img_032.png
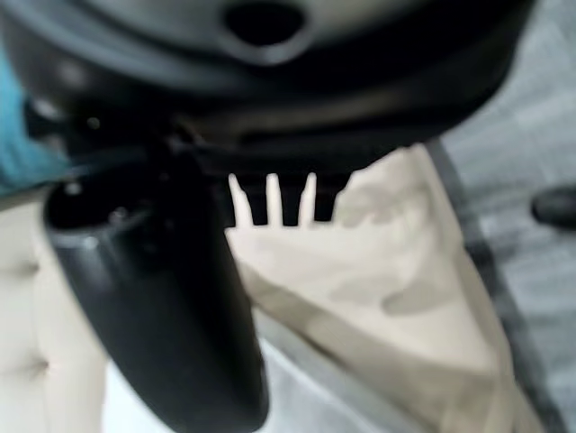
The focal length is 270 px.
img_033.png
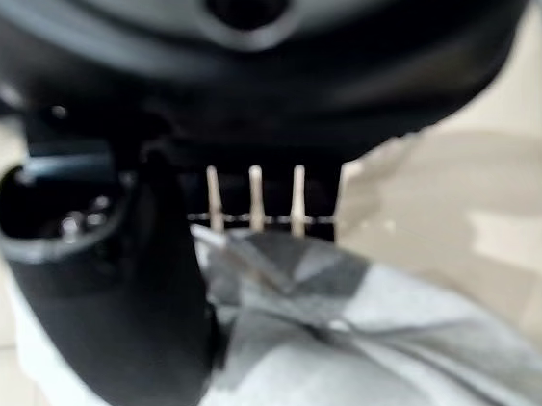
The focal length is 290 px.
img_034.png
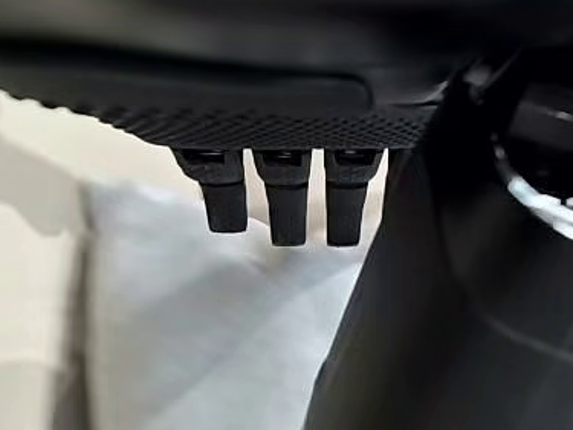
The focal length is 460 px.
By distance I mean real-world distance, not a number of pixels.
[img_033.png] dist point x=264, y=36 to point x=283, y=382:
94 millimeters.
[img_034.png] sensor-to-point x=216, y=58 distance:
62 millimeters.
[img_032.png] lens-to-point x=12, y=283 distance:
524 millimeters.
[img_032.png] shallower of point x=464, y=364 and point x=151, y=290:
Point x=151, y=290.
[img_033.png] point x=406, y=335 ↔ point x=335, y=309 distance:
26 millimeters.
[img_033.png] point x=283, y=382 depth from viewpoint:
90 millimeters.
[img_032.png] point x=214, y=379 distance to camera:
85 millimeters.
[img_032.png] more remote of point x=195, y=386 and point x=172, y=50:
Point x=195, y=386.
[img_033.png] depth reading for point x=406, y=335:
98 millimeters.
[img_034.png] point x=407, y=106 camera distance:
77 millimeters.
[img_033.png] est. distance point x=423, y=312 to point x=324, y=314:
35 millimeters.
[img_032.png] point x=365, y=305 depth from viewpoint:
257 millimeters.
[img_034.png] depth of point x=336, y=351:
90 millimeters.
